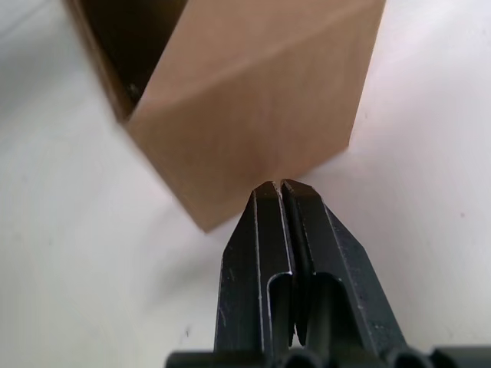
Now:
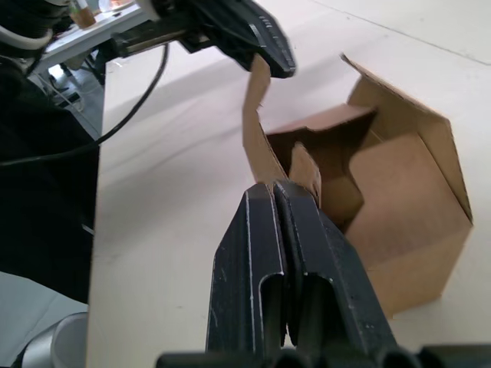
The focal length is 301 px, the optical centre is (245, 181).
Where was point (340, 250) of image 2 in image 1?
on the gripper
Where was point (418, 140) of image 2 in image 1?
moved
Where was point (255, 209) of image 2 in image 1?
on the gripper
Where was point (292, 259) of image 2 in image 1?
on the gripper
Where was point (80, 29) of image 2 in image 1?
out of view
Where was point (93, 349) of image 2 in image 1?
out of view
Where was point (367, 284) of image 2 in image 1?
on the gripper
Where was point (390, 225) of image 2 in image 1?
moved
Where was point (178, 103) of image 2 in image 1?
out of view
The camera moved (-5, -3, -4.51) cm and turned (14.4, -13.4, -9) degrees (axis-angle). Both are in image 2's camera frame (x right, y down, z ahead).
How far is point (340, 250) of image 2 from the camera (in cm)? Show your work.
Same point in image 1: it moves with the camera, so can't triangulate
Estimated depth ≈ 6.4 cm
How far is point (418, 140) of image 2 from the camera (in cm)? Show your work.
Same point in image 1: it moved, so can't triangulate
Estimated depth ≈ 11.6 cm
